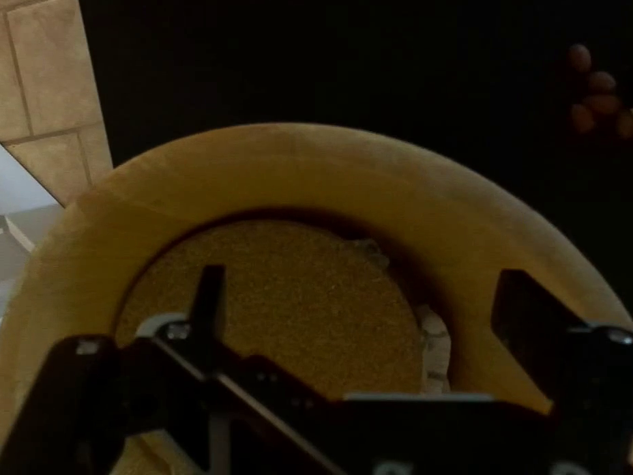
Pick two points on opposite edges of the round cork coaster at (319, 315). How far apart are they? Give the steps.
Real size ~ 16.1 cm
Opposite edges: (149, 266), (419, 338)
Size in the image = sqrt((419 - 149)**2 + (338 - 266)**2) = 279 px
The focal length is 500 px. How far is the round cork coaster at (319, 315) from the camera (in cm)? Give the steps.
Distance from the camera = focal length * real size / size in the image = 500 * 16.1 / 279 = 28.9 cm
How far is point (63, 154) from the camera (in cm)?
125.4
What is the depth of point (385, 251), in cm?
27.9
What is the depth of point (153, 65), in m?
0.363
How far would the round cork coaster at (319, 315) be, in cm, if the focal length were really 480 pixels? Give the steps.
Distance from the camera = focal length * real size / size in the image = 480 * 16.1 / 279 = 27.7 cm
